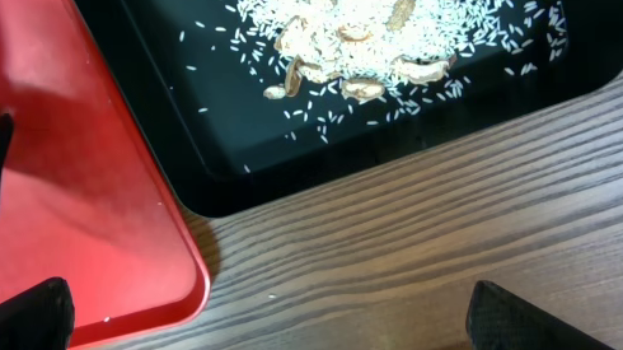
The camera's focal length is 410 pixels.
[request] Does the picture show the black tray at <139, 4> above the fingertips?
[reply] yes
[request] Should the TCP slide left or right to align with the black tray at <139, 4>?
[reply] left
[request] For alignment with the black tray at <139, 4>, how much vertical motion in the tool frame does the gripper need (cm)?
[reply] up: 4.5cm
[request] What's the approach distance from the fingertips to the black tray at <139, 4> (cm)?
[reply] around 21.1cm
